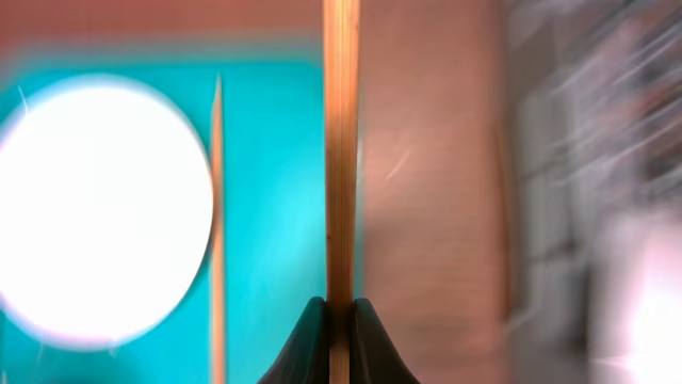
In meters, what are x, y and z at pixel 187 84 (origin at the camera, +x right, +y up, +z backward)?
(-0.128, 0.090, -0.291)

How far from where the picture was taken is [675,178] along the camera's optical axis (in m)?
0.263

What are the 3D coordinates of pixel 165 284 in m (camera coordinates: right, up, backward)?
(-0.135, -0.073, -0.269)

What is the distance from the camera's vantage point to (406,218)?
27.6 centimetres

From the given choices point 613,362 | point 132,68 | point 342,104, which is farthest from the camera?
point 132,68

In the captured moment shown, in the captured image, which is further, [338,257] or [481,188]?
[481,188]

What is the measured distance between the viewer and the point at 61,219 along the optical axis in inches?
11.10

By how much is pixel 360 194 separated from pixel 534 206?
136mm

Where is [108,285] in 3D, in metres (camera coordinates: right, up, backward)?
(-0.184, -0.076, -0.275)

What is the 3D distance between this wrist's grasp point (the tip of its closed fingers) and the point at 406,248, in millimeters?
188

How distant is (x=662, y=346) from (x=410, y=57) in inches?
11.49

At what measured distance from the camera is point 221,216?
0.920ft

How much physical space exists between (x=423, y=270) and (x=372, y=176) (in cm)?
8.4

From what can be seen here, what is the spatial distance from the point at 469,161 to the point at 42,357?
38.0cm

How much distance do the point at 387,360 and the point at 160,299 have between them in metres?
0.259

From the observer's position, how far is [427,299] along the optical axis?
26.9 centimetres

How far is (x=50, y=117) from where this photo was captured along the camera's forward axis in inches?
11.32

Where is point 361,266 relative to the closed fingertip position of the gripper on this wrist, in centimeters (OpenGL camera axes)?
(1.9, -2.5, -18.0)

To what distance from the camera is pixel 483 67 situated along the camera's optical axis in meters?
0.282

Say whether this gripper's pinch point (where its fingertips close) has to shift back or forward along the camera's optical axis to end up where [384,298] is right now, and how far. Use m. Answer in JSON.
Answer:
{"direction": "forward", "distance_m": 0.177}

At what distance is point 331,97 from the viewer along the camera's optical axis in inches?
2.83

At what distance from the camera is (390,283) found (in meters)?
0.272

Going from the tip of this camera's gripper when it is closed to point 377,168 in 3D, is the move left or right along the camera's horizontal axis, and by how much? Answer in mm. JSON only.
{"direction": "right", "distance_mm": 32}

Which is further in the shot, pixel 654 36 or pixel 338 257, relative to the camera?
pixel 654 36

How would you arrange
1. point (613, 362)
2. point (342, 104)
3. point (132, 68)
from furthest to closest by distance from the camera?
1. point (132, 68)
2. point (613, 362)
3. point (342, 104)

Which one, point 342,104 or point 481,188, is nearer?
point 342,104

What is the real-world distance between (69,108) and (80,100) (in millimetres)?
10
